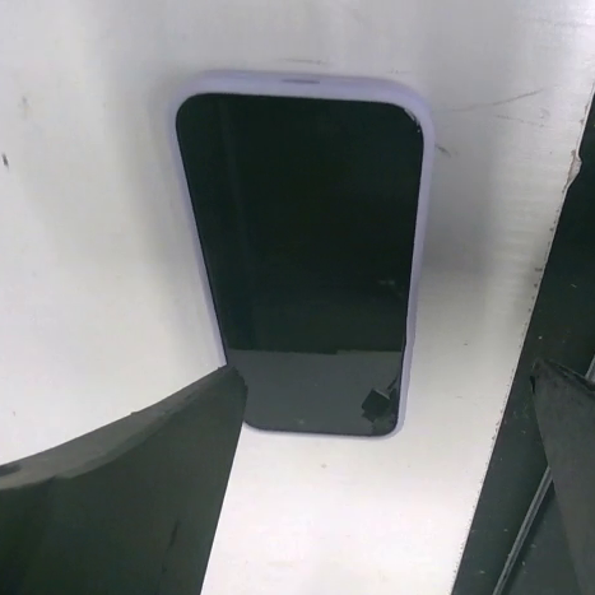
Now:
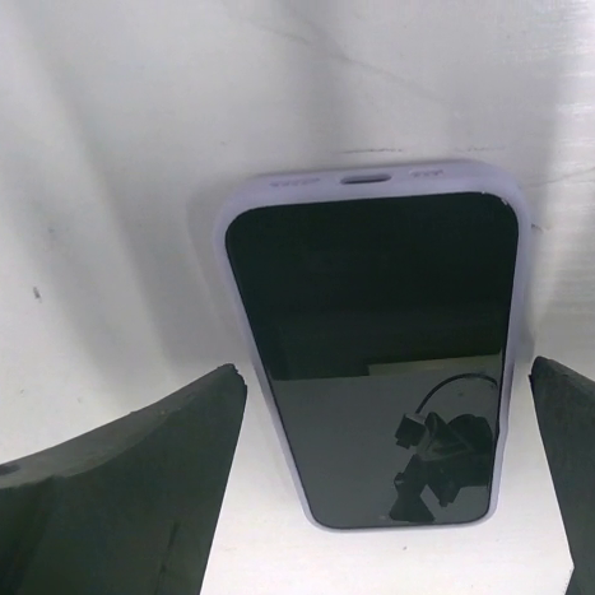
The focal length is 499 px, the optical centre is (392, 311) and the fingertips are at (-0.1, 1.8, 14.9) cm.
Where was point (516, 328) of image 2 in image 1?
[420, 244]
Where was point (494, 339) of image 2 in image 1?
[402, 251]
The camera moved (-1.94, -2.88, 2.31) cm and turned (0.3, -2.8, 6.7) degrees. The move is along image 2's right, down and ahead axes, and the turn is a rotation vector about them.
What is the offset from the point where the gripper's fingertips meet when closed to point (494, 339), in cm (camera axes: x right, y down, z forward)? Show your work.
Same point in image 1: (402, 251)
Lens distortion: small
With the camera's turn undone = (402, 251) rotated by (-0.3, 2.8, -6.7) degrees = (419, 251)
Parallax in y = 251 − 339 = -88 px
Pixels from centre = 251 − 311 = -60 px
Depth = (focal length × move down − pixels from centre × move ahead) / parallax = (499 × (-2.88) − (-60) × 2.31) / (-88) = (-1437.12 − (-138.6)) / (-88) = -1298.52 / (-88) = 14.8 cm
Right of the camera = (x − centre x) × depth / focal length = (494 − 392) × 14.8 / 499 = 3.0 cm
Down from the camera = (y − centre y) × depth / focal length = (339 − 311) × 14.8 / 499 = 0.8 cm
From the fingertips = (right, down, depth) − fingertips = (3.0, 0.8, 14.8) − (-0.1, 1.8, 14.9) = (3.1, -1.0, -0.1) cm
Between the fingers? maybe
